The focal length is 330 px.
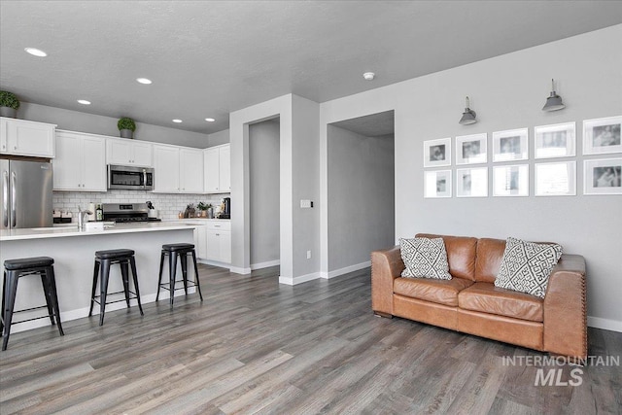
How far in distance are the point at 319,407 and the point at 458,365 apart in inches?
45.2

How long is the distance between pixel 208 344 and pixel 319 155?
3418 mm

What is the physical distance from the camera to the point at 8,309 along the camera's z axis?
2.81 metres

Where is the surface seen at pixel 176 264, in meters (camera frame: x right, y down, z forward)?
(-1.64, 0.70, 4.01)

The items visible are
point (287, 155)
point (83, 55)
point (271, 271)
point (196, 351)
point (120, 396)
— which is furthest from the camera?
point (271, 271)

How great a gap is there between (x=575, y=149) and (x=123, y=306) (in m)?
5.10

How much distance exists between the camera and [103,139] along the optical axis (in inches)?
228

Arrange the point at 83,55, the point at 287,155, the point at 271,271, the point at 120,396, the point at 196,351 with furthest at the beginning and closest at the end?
1. the point at 271,271
2. the point at 287,155
3. the point at 83,55
4. the point at 196,351
5. the point at 120,396

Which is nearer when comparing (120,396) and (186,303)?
(120,396)

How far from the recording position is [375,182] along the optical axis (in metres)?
6.31

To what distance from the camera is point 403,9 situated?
2746mm

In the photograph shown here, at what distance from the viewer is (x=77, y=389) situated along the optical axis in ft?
7.04

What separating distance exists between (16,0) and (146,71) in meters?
1.44

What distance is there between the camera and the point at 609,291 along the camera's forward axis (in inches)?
121

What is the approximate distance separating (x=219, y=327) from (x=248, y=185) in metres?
2.94

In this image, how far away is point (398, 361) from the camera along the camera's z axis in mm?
2512

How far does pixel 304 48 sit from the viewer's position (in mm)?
3432

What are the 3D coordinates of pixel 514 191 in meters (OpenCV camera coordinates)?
(2.18, -0.17, 3.52)

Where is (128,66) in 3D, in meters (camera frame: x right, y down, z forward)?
(-2.14, -1.65, 3.85)

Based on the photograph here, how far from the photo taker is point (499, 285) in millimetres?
2977

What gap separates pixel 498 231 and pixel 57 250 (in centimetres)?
470

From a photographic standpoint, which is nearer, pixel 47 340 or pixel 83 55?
pixel 47 340
